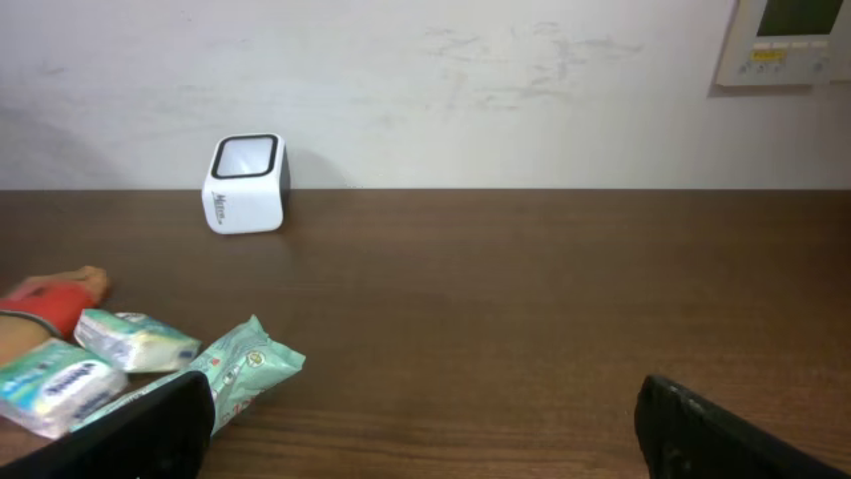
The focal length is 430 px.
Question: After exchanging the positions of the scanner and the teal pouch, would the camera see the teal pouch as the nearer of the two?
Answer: No.

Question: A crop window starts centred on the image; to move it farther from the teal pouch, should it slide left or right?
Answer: Right.

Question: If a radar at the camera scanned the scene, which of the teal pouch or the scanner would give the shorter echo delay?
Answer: The teal pouch.

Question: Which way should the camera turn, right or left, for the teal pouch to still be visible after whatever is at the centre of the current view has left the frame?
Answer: Left.

